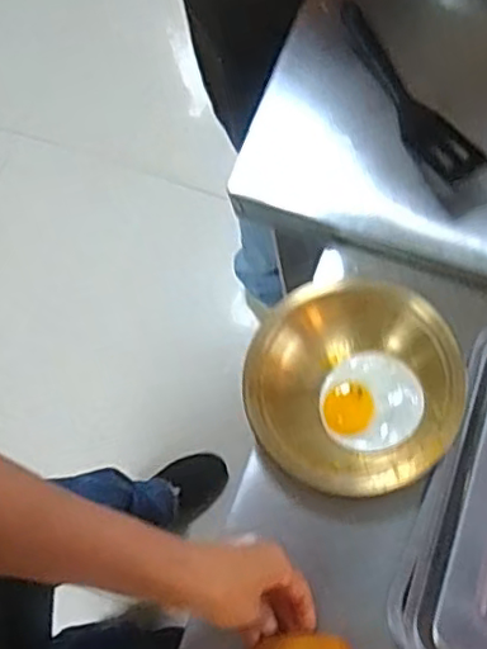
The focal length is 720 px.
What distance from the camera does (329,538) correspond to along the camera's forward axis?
0.57 meters

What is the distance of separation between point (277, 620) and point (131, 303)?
43.57 inches

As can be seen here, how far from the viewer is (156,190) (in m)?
1.61

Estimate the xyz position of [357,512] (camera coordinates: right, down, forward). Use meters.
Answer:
(0.093, 0.154, 0.563)

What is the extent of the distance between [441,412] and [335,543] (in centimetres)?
14.0

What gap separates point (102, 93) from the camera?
1659mm

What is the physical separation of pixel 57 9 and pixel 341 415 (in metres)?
1.39

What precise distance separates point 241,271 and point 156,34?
675 mm

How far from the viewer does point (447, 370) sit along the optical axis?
0.53m

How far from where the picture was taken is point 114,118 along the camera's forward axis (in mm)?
1649

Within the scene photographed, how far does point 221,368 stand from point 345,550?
949 mm

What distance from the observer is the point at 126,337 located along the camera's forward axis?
1557 millimetres

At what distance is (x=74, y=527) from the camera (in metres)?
0.43

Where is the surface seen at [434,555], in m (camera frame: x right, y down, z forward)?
(0.146, 0.177, 0.517)

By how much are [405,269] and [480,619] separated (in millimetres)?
299

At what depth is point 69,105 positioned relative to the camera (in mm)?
1656

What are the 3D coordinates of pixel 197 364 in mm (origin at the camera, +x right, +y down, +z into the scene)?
(-87, 91, 1519)

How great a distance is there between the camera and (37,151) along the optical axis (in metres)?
1.63
